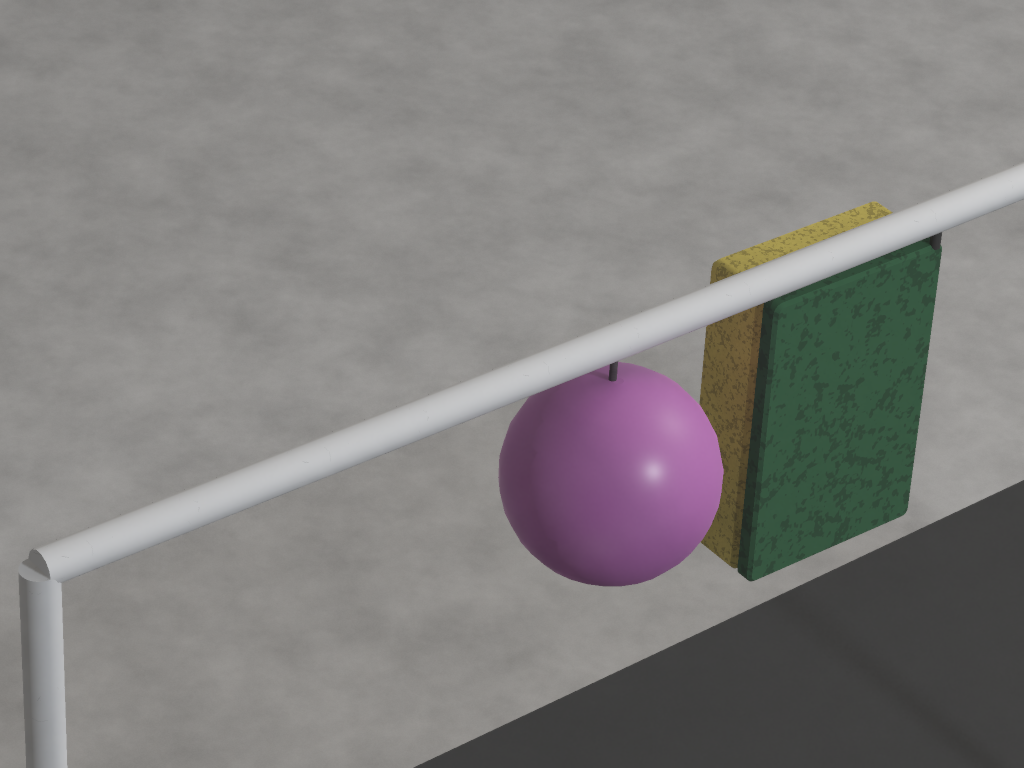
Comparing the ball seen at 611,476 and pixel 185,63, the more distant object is pixel 185,63.
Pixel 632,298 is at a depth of 104.6 inches.
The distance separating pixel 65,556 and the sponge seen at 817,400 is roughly 9.4 inches.
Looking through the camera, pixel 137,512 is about 30.5 inches away.
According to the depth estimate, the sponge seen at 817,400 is 35.9 inches from the camera.
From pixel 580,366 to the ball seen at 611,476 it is 1.1 inches.
